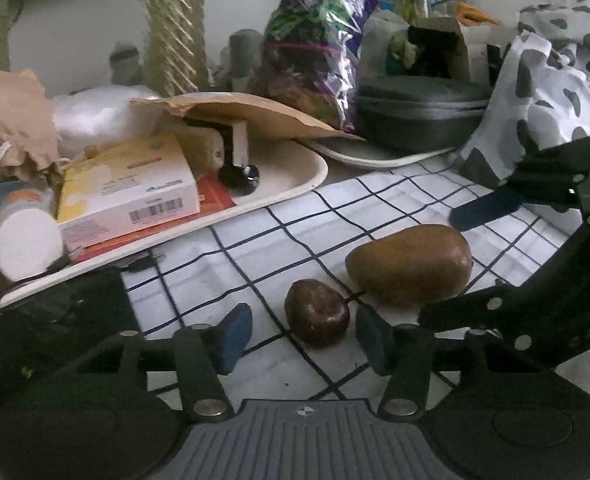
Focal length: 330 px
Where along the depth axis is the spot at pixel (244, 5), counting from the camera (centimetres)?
71.1 centimetres

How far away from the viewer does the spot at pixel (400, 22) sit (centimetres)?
45.9 centimetres

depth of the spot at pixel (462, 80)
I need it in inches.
15.0 inches

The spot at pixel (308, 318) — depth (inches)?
5.8 inches

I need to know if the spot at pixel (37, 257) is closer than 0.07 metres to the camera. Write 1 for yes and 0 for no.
0

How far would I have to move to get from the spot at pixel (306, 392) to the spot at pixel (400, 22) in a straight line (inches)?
23.2 inches

